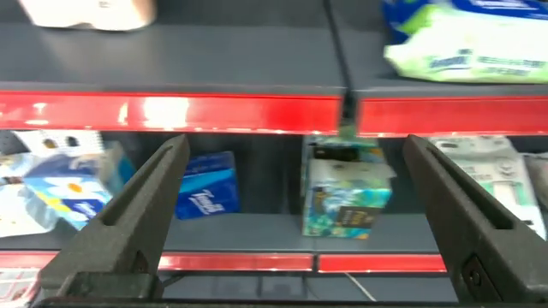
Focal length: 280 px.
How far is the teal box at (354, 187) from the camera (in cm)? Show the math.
Physical size ~ 14.1 cm
Endpoints: (307, 185), (391, 189)
Size in pixels = sqrt((391 - 307)**2 + (189 - 185)**2) = 84 px
Depth = focal length * physical size / size in pixels = 280 * 14.1 / 84 = 47.0 cm
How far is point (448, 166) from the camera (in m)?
0.106
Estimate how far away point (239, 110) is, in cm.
29.0
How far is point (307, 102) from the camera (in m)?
0.286
